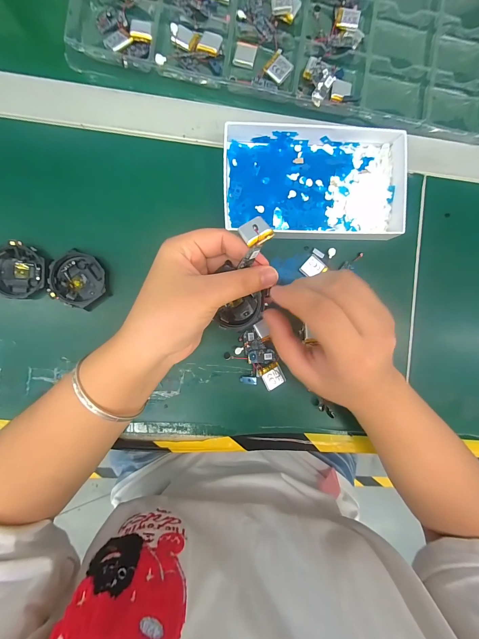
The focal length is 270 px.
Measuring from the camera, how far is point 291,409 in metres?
0.278

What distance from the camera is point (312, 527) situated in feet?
0.794

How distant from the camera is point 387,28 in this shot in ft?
0.979

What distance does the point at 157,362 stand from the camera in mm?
190

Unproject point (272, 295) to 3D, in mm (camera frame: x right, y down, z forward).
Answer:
(23, -16, 184)

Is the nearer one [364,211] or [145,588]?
[145,588]

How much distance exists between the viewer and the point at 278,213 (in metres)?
0.271

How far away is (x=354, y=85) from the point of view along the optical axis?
28.4 centimetres

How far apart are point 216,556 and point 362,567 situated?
0.372 ft

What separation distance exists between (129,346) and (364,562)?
248 millimetres

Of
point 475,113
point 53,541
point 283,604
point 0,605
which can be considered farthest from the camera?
point 475,113

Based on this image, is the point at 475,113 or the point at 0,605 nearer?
the point at 0,605

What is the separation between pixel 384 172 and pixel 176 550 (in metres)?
0.384

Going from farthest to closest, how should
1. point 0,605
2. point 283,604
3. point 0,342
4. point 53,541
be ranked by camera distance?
point 0,342 → point 53,541 → point 283,604 → point 0,605

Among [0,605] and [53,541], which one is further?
[53,541]

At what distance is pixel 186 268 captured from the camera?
0.192m

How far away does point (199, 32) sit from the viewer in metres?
0.267

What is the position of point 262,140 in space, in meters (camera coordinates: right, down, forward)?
(0.023, -0.177, 0.267)

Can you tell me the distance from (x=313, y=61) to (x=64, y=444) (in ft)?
1.363

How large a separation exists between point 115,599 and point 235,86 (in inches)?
16.55

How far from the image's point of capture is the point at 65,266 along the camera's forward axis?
0.837 feet

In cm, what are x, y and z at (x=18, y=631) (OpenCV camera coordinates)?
(-12.6, 17.7, 15.4)

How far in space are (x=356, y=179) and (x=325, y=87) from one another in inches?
3.80
